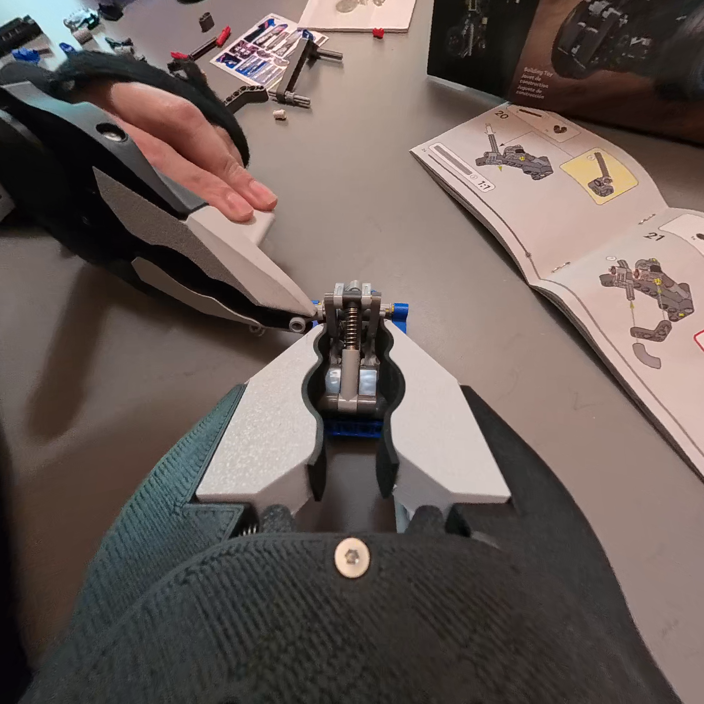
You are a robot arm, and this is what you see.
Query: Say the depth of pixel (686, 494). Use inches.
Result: Roughly 5.5 inches.
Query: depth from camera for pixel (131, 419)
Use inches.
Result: 7.0 inches from the camera.
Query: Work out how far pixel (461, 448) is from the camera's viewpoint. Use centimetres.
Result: Pixel (461, 448) sits about 7.3 centimetres away.
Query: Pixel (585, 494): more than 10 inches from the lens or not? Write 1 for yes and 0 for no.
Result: 0
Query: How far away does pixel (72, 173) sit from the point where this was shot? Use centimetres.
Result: I'd estimate 12.3 centimetres.
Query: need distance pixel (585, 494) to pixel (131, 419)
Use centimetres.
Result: approx 25.0 centimetres
